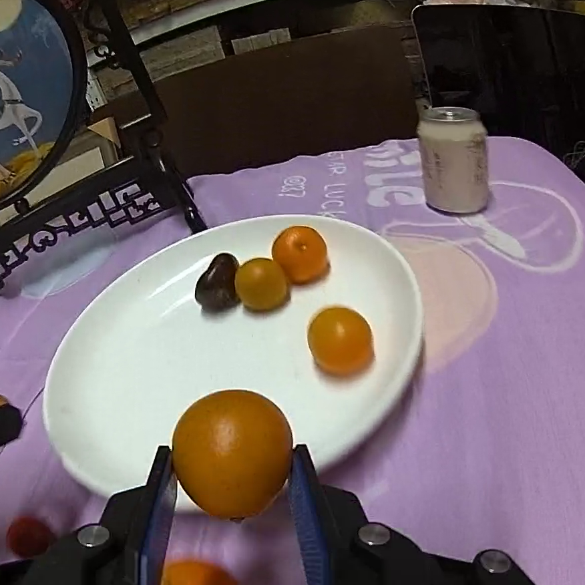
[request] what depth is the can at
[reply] Looks like 27.8 cm.
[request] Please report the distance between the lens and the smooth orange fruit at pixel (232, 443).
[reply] Looks like 10.7 cm.
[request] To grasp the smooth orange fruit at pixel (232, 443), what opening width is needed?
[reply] Looks like 3.4 cm.
